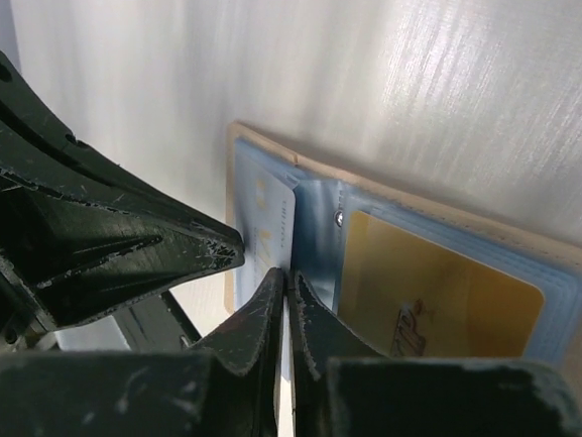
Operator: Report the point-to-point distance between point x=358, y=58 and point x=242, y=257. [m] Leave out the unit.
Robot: 0.094
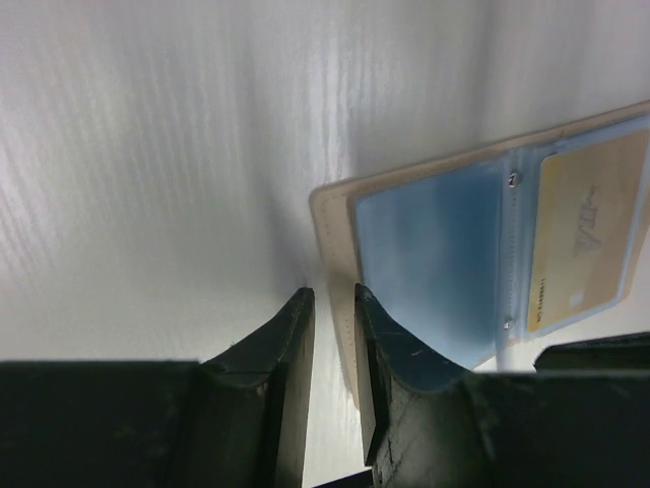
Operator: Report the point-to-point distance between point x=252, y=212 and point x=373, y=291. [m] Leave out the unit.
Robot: 0.057
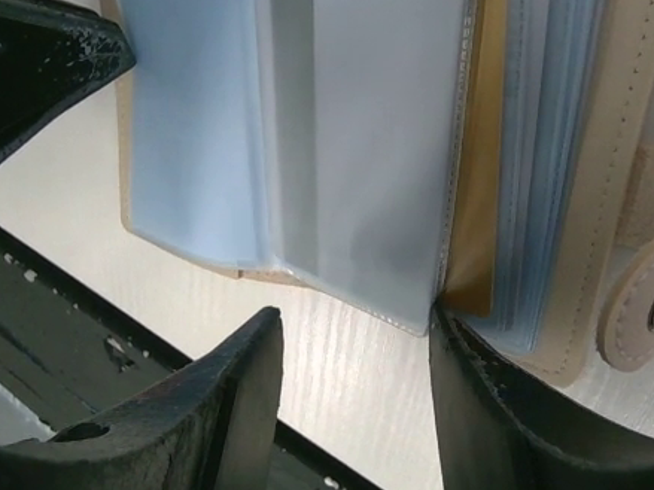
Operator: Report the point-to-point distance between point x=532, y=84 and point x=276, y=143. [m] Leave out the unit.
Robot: 0.071
